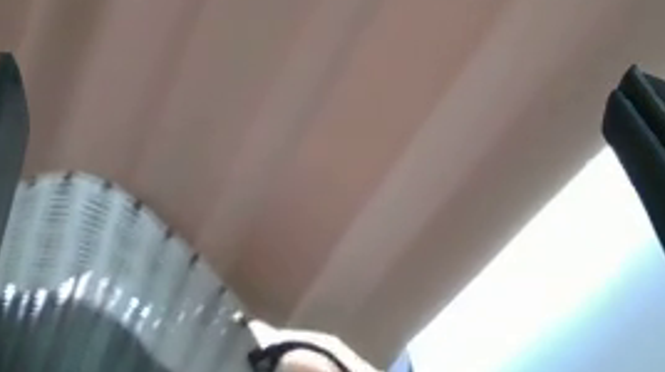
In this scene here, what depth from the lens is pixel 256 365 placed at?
0.647 m

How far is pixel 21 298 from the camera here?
72.7cm

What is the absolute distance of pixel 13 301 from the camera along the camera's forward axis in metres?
0.729

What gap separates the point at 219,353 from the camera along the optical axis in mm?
689

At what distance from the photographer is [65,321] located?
751 mm

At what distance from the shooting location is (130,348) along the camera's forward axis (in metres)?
0.752

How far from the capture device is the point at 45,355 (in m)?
0.776
